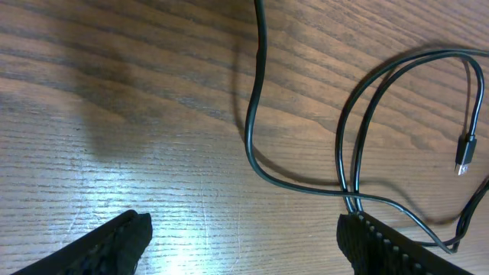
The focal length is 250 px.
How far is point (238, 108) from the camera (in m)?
0.163
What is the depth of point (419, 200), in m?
0.256
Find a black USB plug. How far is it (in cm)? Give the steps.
Position in the image: (467, 141)
Edge pixels: (459, 175), (469, 135)
Apparent span = √((469 − 459)² + (175 − 135)²) = 41 px
Physical span ≈ 4.6 cm
Distance = focal length × physical span ÷ apparent span = 250 × 4.6 ÷ 41 = 28.0 cm
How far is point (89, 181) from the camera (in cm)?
13.9
